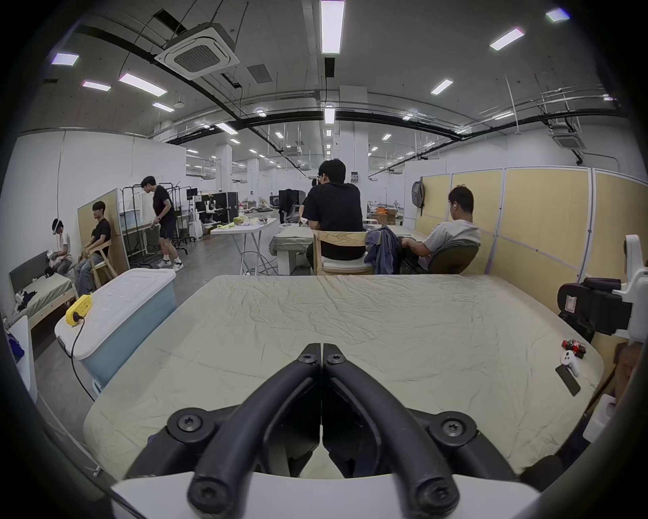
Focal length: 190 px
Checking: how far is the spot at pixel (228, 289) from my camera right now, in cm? 91 cm.
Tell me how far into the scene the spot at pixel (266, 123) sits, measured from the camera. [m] 5.06 m.
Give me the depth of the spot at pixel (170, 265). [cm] 263 cm.
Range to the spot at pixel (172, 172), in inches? 166 in.
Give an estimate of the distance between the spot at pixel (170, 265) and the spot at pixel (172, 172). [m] 3.69 m.
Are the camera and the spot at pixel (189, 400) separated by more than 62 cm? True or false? False.
